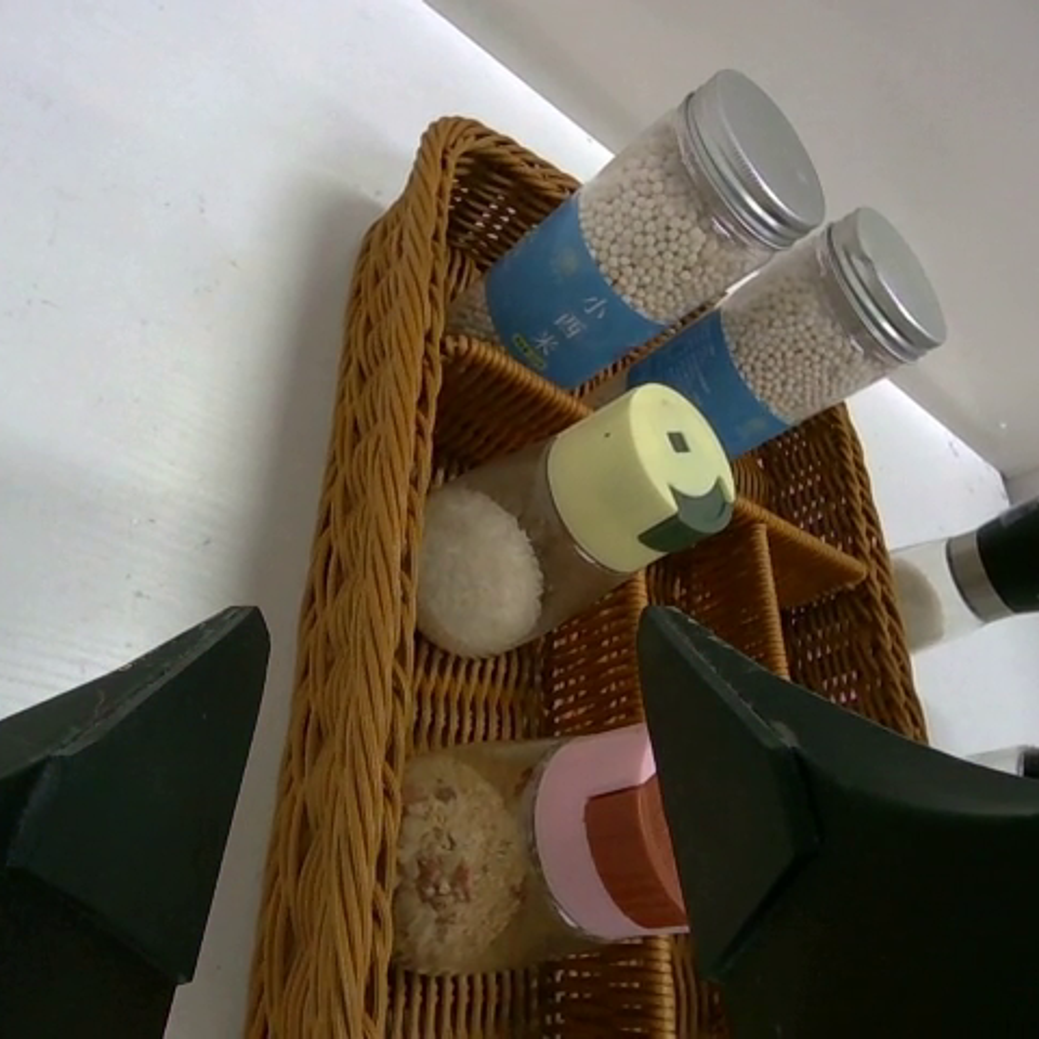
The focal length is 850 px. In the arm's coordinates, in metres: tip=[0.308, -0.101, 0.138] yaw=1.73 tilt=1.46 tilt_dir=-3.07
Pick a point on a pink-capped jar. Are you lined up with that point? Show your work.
Pink-capped jar: pixel (531, 849)
Where the gripper would land, going straight down: (172, 775)
Offset right in the image ≈ 0.057 m
Offset up in the image ≈ -0.025 m
Image right, in the arm's axes = (cos(yaw), sin(yaw)) = (cos(1.73), sin(1.73)) = (-0.159, 0.987)
Image up, in the arm's axes = (-sin(yaw), cos(yaw)) = (-0.987, -0.159)
Move = offset right · image right + offset up · image up = 0.057 · (-0.159, 0.987) + (-0.025) · (-0.987, -0.159) = (0.016, 0.060) m
New position = tip + move = (0.308, -0.101) + (0.016, 0.060) = (0.324, -0.041) m
Distance to move = √(0.016² + 0.060²) = 0.062 m
Lined up (within 0.02 m)? 0.062 ≥ 0.02, so no
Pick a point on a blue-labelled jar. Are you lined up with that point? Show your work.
Blue-labelled jar: pixel (711, 193)
Where the gripper would land, going straight down: (172, 775)
Offset right in the image ≈ 0.077 m
Offset up in the image ≈ 0.156 m
Image right, in the arm's axes = (cos(yaw), sin(yaw)) = (cos(1.73), sin(1.73)) = (-0.159, 0.987)
Image up, in the arm's axes = (-sin(yaw), cos(yaw)) = (-0.987, -0.159)
Move = offset right · image right + offset up · image up = 0.077 · (-0.159, 0.987) + 0.156 · (-0.987, -0.159) = (-0.166, 0.051) m
New position = tip + move = (0.308, -0.101) + (-0.166, 0.051) = (0.142, -0.050) m
Distance to move = √((-0.166)² + 0.051²) = 0.174 m
Lined up (within 0.02 m)? 0.174 ≥ 0.02, so no
